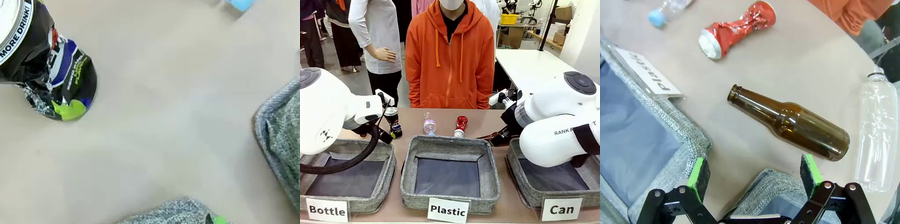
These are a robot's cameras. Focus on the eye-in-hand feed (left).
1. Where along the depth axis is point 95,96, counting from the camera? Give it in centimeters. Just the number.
24.8
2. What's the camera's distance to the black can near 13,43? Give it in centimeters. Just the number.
12.7
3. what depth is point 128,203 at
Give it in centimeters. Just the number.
23.1
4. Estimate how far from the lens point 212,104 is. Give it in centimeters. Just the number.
24.6
